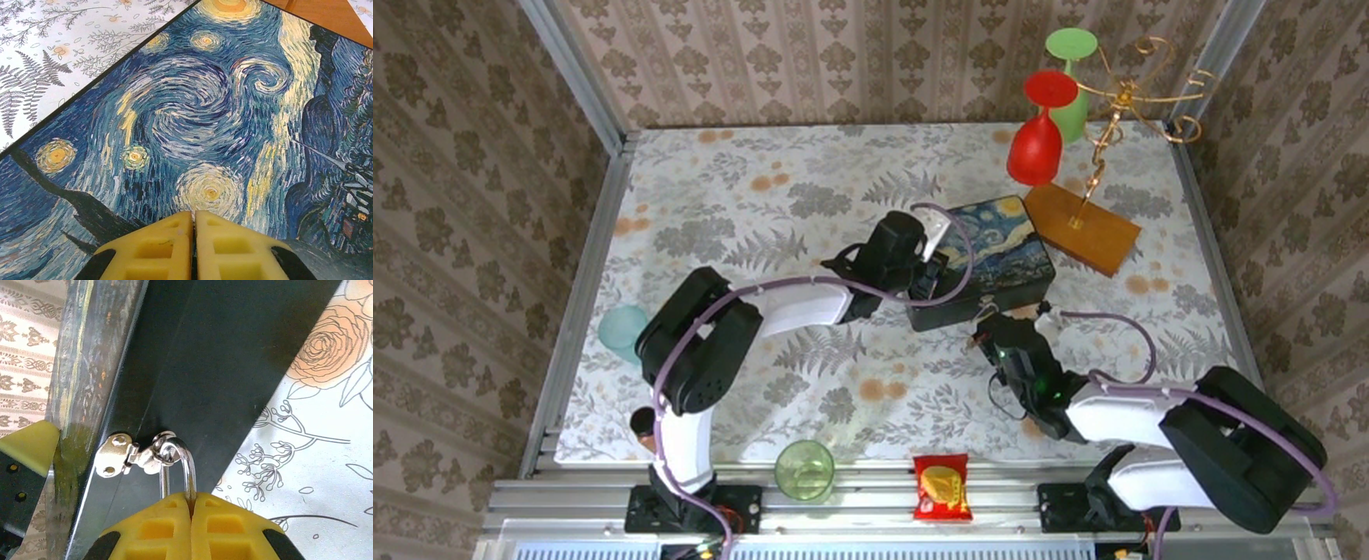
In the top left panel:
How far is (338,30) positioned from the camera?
278mm

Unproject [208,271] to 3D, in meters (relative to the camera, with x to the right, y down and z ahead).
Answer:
(0.005, 0.032, 0.054)

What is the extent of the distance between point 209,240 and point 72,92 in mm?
214

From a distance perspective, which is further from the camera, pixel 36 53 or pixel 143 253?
pixel 36 53

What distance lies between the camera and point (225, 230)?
0.243 ft

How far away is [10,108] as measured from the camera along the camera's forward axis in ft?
0.69

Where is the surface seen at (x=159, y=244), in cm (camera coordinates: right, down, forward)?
(-0.9, 3.4, 7.3)

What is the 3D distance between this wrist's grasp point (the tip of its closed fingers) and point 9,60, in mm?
270

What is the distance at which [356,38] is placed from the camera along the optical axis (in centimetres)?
27.3

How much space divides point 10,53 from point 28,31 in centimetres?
3.8

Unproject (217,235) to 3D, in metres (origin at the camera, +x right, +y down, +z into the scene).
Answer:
(0.009, 0.030, 0.072)

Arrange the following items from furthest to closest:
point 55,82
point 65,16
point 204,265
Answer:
point 65,16, point 55,82, point 204,265

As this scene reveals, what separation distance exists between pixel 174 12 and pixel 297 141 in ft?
0.85

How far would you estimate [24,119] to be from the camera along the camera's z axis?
0.681 feet

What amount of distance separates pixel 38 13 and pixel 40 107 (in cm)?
14.8

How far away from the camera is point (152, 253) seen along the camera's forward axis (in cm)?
7.4

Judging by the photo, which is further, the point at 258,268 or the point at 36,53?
the point at 36,53

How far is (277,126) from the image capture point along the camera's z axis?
12.4 centimetres

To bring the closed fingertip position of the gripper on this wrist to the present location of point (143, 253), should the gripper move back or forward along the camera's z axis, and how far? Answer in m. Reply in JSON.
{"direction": "back", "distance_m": 0.022}

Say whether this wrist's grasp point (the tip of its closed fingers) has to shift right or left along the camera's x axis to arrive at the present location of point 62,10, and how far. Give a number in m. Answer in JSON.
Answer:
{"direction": "left", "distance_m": 0.162}

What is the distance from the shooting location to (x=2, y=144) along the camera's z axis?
194 millimetres

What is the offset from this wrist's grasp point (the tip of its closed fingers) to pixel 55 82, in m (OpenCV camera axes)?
(-0.138, -0.093, 0.136)

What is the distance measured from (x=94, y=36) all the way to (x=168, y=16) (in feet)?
0.32

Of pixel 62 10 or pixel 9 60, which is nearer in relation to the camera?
pixel 9 60

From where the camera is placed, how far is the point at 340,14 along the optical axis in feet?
0.96

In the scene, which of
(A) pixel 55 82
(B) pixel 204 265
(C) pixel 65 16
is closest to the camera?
(B) pixel 204 265

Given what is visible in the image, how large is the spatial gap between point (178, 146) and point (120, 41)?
0.680 feet
